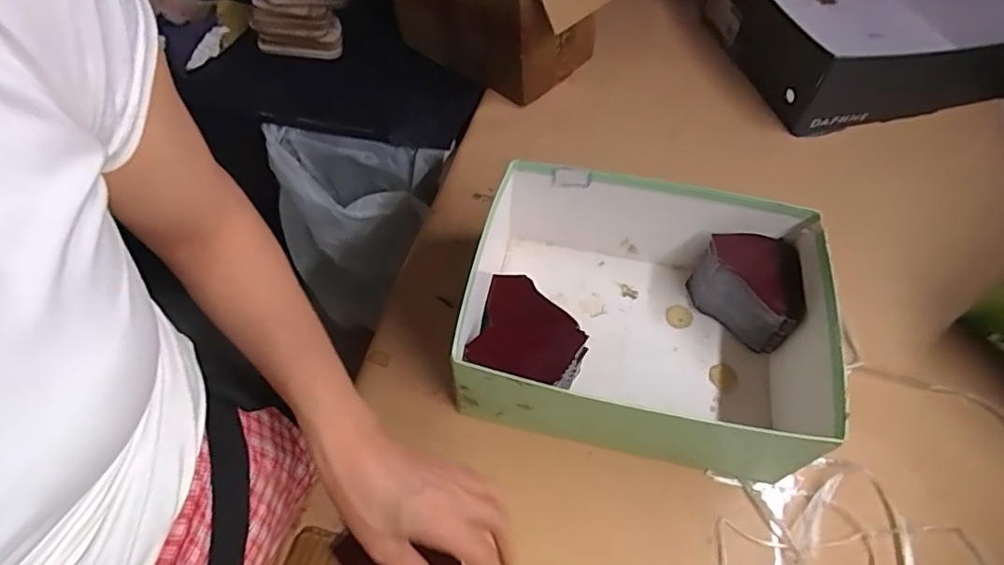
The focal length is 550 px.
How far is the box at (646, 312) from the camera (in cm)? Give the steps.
Edge pixels: (461, 299), (847, 376)
True span ≈ 36.7 cm
Span in pixels = √((847 − 461)² + (376 − 299)²) = 394 px
Distance from the camera = focal length × true span ÷ span in pixels = 550 × 36.7 ÷ 394 = 51.2 cm
